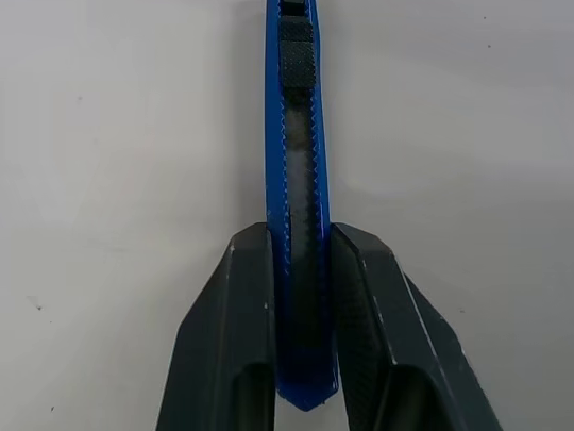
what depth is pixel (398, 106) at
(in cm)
11.2 centimeters.
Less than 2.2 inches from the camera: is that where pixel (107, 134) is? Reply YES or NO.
NO.
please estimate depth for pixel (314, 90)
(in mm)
102 millimeters.
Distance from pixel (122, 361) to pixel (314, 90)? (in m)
0.076 meters.
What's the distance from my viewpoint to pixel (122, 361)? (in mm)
91 millimeters.
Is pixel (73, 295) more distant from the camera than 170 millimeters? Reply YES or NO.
NO.
